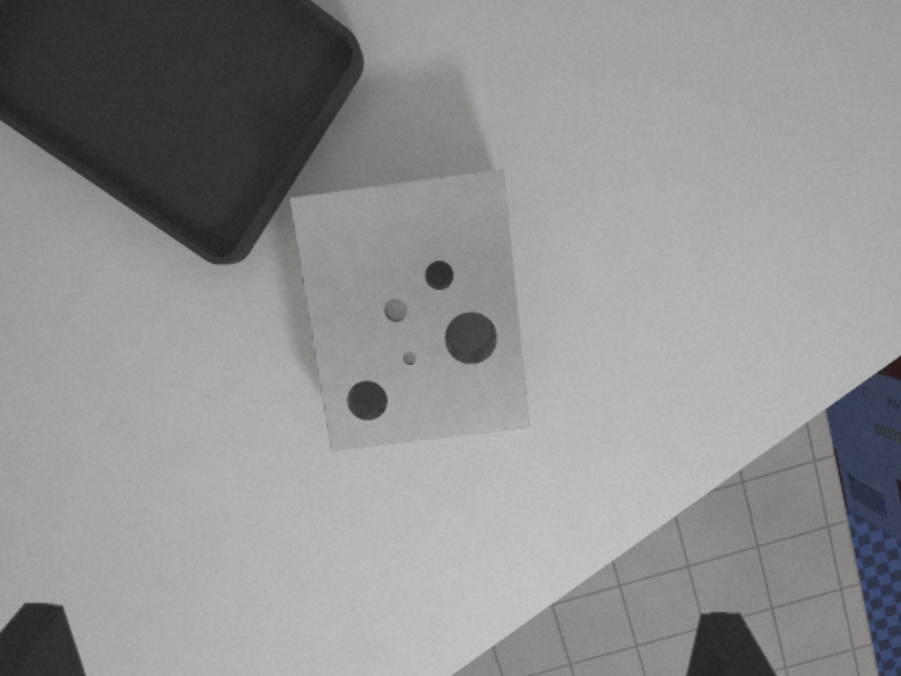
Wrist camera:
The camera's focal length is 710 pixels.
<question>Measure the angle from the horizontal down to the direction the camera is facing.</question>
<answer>about 83 deg</answer>
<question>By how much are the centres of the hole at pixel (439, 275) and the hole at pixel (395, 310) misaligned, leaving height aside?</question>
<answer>about 24 millimeters</answer>
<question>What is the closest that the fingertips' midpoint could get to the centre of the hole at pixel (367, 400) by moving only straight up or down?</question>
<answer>about 25 millimeters</answer>
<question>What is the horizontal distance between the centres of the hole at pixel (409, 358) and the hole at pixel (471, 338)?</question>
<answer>about 28 millimeters</answer>
